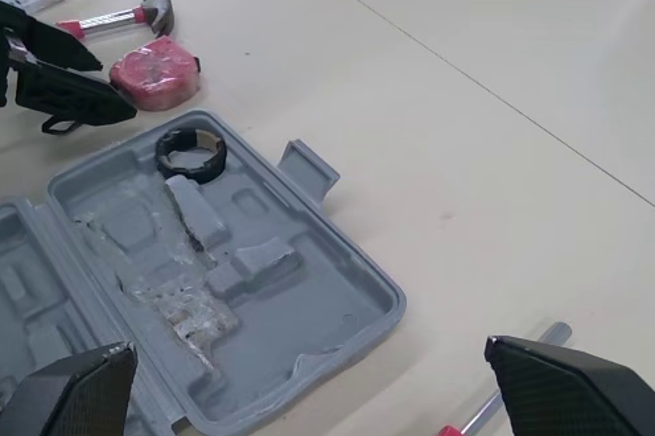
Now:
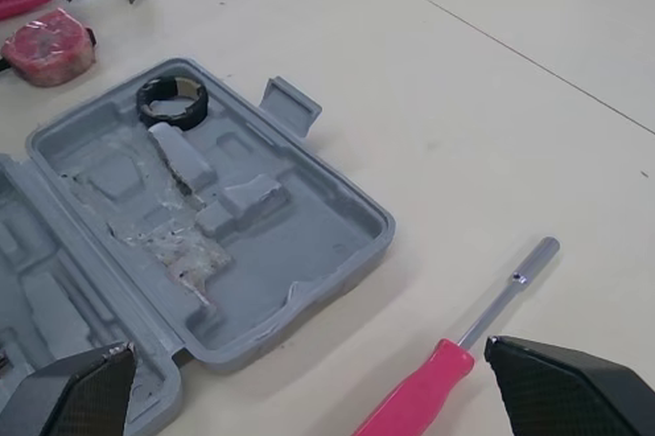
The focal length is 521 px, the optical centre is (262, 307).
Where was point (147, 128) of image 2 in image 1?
[164, 179]
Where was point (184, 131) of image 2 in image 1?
[200, 184]
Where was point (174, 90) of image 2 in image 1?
[194, 141]
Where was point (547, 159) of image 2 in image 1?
[563, 237]
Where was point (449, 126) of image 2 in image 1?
[466, 196]
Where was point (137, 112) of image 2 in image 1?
[156, 162]
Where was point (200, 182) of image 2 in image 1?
[212, 240]
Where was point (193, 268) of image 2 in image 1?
[200, 329]
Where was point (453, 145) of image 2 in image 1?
[469, 217]
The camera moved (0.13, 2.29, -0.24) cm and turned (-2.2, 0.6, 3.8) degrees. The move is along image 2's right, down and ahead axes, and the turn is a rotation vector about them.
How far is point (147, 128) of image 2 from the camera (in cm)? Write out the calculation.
Same point in image 1: (164, 179)
Lens distortion: small
Corrected for the turn = (164, 179) rotated by (2.2, -0.6, -3.8) degrees = (148, 164)
Disparity in y = 164 - 128 = 36 px
Pixels from centre = 164 - 307 = -143 px
Depth = (focal length · move down - pixels from centre · move ahead) / disparity = (521 · 2.29 - (-143) · (-0.24)) / 36 = (1193.09 - 34.32) / 36 = 1158.77 / 36 = 32.2 cm
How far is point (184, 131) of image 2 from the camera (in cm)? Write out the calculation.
Same point in image 1: (200, 184)
Lens distortion: small
Corrected for the turn = (200, 184) rotated by (2.2, -0.6, -3.8) degrees = (185, 167)
Disparity in y = 167 - 131 = 36 px
Pixels from centre = 167 - 307 = -140 px
Depth = (focal length · move down - pixels from centre · move ahead) / disparity = (521 · 2.29 - (-140) · (-0.24)) / 36 = (1193.09 - 33.6) / 36 = 1159.49 / 36 = 32.2 cm
